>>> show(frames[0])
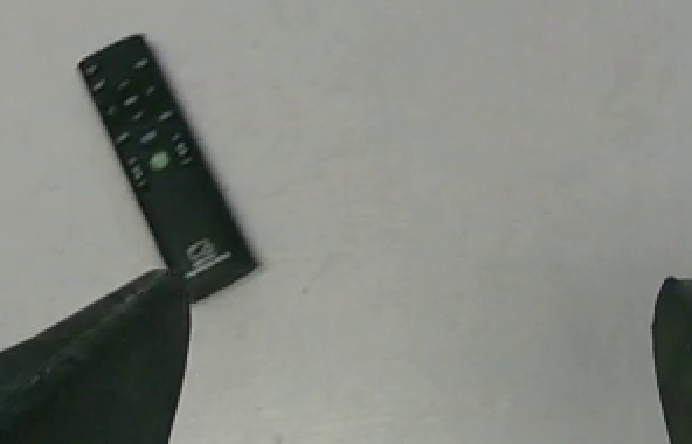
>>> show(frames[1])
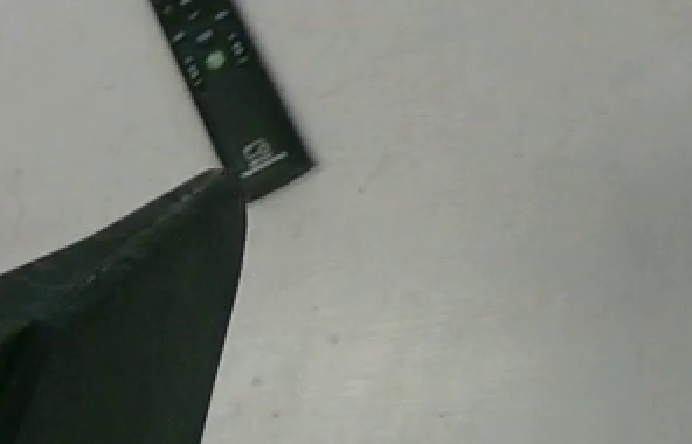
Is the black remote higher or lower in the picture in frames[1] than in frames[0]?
Higher.
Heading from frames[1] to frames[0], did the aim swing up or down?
Up.
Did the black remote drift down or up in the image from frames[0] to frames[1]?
Up.
